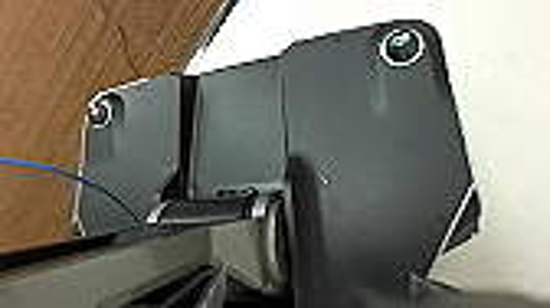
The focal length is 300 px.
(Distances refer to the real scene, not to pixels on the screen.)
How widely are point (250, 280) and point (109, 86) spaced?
0.837m

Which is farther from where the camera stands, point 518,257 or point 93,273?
point 518,257

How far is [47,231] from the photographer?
0.984m

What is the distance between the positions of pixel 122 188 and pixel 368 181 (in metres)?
0.410

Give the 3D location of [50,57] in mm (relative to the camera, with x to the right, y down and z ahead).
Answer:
(-717, -311, 947)

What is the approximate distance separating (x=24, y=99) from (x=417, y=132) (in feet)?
3.732

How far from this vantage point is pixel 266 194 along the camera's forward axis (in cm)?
36.9

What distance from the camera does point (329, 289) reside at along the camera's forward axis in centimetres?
36.2

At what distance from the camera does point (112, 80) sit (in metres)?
0.905

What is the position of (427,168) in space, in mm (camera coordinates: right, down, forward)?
(191, 19, 370)

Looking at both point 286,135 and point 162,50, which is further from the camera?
point 162,50

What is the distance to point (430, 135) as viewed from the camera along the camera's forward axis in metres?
0.376

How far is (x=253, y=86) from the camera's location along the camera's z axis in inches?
20.60

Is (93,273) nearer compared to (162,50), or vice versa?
(93,273)

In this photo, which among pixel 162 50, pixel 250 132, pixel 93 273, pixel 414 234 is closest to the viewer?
pixel 93 273

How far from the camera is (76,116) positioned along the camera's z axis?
0.941 meters

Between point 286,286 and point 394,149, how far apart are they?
223 mm

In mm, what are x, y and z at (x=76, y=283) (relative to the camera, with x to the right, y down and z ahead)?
(-112, 73, 167)

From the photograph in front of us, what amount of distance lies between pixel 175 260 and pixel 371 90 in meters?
0.328

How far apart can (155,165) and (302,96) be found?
10.97 inches

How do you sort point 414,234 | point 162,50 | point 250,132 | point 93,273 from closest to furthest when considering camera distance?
point 93,273
point 414,234
point 250,132
point 162,50

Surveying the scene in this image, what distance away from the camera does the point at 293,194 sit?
0.386 m

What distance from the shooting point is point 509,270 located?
569 millimetres
